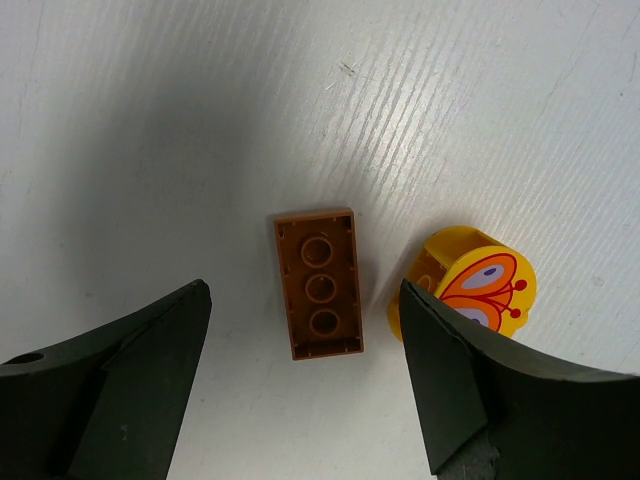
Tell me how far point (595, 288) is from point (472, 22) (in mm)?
134

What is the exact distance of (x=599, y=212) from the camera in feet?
0.570

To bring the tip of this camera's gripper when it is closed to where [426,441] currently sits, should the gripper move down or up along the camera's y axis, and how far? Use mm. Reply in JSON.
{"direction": "down", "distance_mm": 40}

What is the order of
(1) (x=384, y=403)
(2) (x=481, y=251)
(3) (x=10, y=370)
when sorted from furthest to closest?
(1) (x=384, y=403), (2) (x=481, y=251), (3) (x=10, y=370)

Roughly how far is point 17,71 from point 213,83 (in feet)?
0.236

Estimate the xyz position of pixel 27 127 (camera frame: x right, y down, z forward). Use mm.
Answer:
(-114, -46, 150)

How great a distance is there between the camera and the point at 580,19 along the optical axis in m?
0.150

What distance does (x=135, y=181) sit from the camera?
0.158 m

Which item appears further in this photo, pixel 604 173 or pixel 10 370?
pixel 604 173

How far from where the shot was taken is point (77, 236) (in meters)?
0.164

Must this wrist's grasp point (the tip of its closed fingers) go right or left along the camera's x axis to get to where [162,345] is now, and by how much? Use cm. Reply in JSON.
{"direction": "left", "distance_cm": 3.6}

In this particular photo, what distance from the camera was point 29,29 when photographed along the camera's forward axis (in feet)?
0.461

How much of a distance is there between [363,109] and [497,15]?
6.1 centimetres

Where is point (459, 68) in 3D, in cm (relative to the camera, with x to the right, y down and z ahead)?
(5.5, -7.0, 15.2)

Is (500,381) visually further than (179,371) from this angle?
No

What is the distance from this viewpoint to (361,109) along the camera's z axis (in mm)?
155

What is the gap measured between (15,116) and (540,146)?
0.210 meters

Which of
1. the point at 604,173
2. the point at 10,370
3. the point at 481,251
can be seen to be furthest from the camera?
the point at 604,173

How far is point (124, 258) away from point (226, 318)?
2.01 inches

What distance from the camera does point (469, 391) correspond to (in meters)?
0.081

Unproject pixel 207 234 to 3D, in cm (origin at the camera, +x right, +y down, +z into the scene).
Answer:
(-4.8, -0.5, 16.6)

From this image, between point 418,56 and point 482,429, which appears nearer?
point 482,429

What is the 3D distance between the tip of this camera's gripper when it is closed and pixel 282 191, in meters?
0.042

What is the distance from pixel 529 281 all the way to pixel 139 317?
0.441 ft

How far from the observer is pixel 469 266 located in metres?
0.144

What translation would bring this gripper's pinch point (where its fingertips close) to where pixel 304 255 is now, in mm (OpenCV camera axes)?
(0, -13, 11)

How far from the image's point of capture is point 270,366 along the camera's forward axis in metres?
0.187
